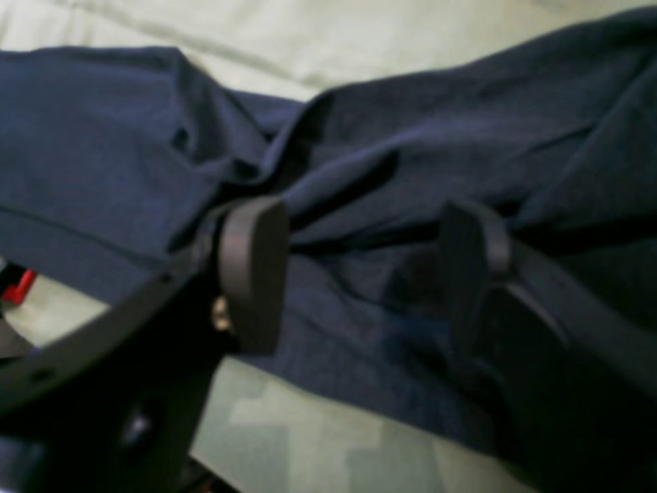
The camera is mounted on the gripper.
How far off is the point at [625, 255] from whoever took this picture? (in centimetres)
11.8 cm
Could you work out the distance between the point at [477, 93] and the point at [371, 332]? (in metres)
0.102 m
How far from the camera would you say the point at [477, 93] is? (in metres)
0.142 m
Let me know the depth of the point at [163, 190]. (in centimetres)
19.3 cm
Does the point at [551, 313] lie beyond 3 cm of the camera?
Yes
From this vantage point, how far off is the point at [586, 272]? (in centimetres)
12.1 cm
